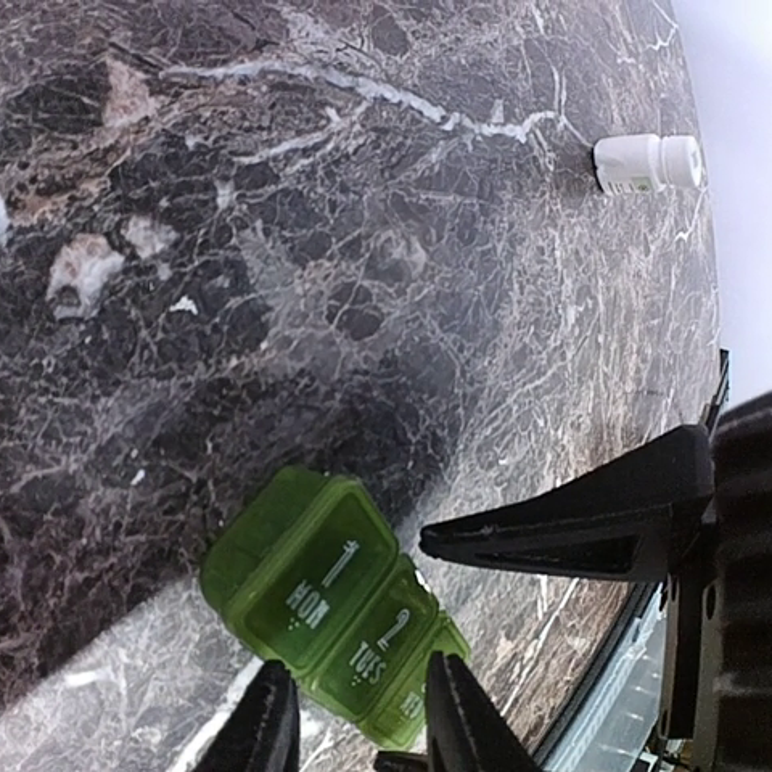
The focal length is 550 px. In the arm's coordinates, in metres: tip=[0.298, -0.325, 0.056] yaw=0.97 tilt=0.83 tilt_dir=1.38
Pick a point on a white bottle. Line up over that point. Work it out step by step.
White bottle: pixel (639, 161)
Where the gripper would land: (303, 645)
Error right in the image ≈ 0.203 m
Error up in the image ≈ 0.143 m
Image right, in the arm's axes = (cos(yaw), sin(yaw)) = (cos(0.97), sin(0.97)) = (0.565, 0.825)
Image up, in the arm's axes = (-sin(yaw), cos(yaw)) = (-0.825, 0.565)
Move = error right · image right + error up · image up = 0.203 · (0.565, 0.825) + 0.143 · (-0.825, 0.565) = (-0.003, 0.248) m
New position = tip + move = (0.298, -0.325) + (-0.003, 0.248) = (0.295, -0.077) m
Length of the move = √((-0.003)² + 0.248²) = 0.248 m
Lined up before the move (within 0.02 m)? 0.248 ≥ 0.02, so no
